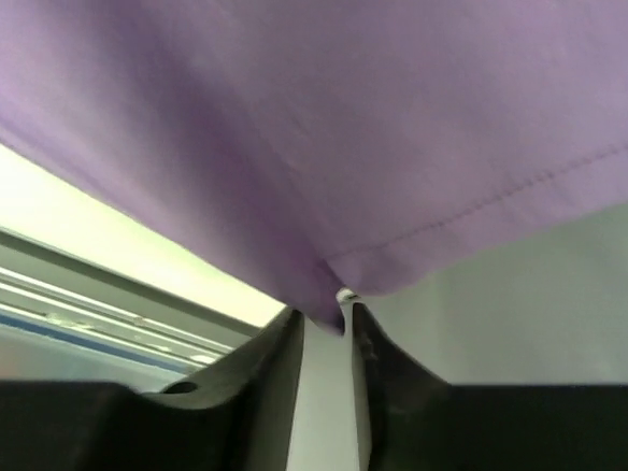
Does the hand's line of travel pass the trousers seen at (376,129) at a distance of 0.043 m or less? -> No.
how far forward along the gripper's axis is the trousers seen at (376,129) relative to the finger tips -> 1.0 cm.
